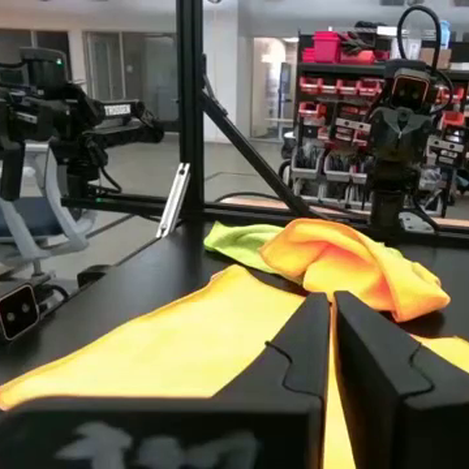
How far should the end effector advance along its axis to be level with the orange towel at (321,253) in cm?
approximately 39.5 cm
